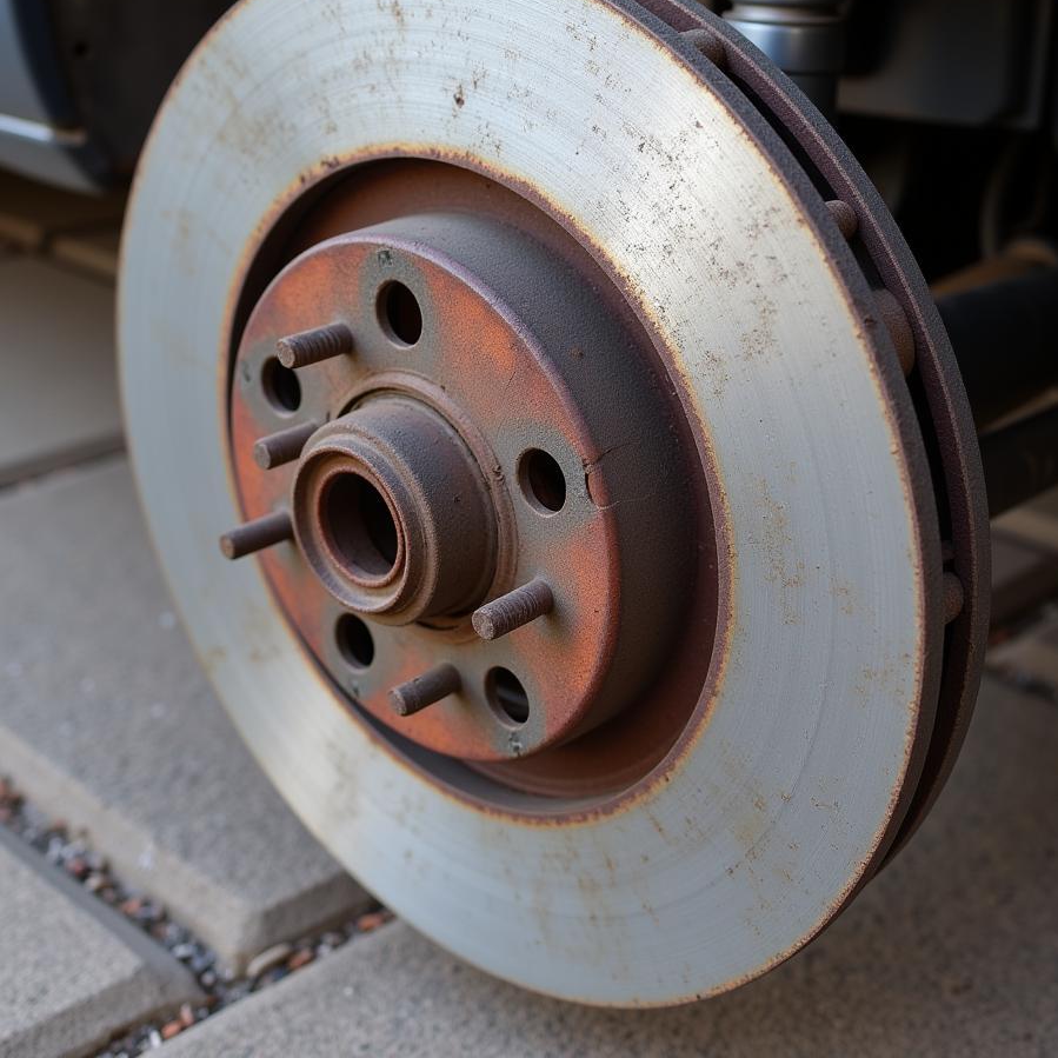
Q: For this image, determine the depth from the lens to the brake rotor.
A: ~60.1 centimetres
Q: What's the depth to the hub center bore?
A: ~59.6 centimetres
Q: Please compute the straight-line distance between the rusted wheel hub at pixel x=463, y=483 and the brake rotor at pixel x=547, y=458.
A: ~2.2 centimetres
